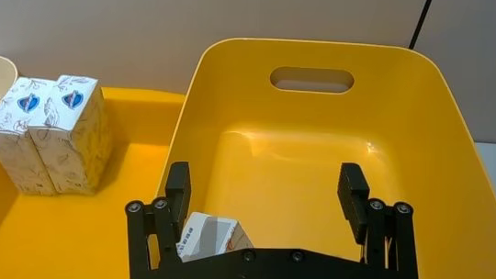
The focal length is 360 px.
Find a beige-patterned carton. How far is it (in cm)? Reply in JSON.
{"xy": [69, 129], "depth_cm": 27.5}
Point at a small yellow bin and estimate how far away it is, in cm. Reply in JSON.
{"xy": [264, 147], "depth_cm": 38.8}
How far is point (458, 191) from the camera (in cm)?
25.1
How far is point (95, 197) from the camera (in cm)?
34.3
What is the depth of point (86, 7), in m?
0.33
